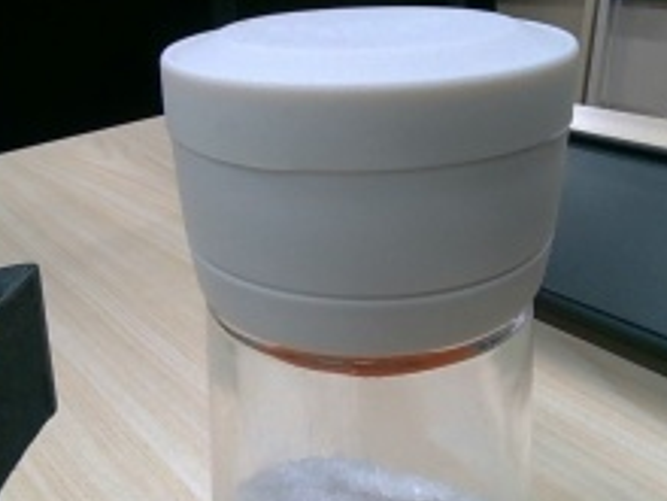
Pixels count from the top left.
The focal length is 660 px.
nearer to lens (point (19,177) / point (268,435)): Point (268,435).
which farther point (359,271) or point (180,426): Point (180,426).
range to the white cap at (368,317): 7.9 centimetres.
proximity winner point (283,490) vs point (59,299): Point (283,490).
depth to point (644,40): 153.5 centimetres.
